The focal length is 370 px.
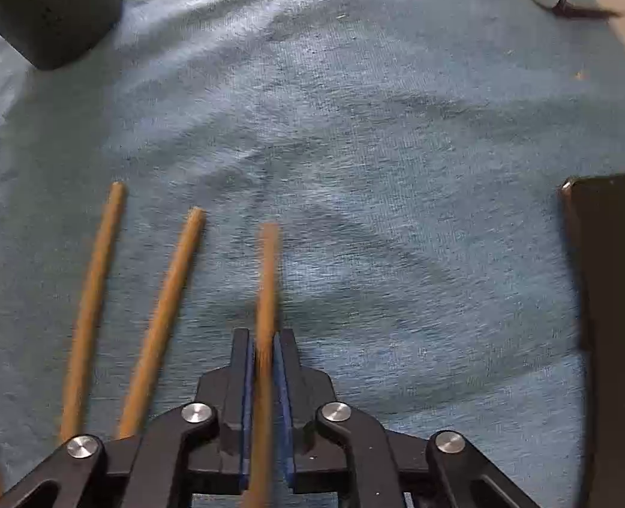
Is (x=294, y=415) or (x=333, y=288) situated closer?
(x=294, y=415)

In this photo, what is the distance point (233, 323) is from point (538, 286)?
120 millimetres

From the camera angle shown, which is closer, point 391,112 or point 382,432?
point 382,432

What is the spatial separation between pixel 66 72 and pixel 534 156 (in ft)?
0.818

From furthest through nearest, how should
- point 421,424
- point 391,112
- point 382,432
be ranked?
point 391,112 > point 421,424 > point 382,432

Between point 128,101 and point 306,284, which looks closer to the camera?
point 306,284

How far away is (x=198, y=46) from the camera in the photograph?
0.156 metres

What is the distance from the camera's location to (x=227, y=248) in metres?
0.136

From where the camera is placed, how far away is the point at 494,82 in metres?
0.143

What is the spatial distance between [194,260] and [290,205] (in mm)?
42

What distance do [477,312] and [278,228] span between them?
0.267ft

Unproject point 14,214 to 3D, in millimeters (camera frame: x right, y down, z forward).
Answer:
(-155, -20, 146)

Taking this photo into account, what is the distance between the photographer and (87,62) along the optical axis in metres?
0.161

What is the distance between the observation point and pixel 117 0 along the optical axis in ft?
0.523

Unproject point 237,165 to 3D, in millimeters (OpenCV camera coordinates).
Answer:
(-29, -36, 142)

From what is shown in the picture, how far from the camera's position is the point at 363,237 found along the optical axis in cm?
13.4

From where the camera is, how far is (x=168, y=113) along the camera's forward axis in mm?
149

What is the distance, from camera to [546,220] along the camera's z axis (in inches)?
5.16

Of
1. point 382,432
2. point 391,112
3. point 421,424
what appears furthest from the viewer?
point 391,112

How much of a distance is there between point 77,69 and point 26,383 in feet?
0.573

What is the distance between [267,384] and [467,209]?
0.099m

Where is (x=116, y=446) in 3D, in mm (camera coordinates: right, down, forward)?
(-42, 44, 65)

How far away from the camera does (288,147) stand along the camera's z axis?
0.468ft
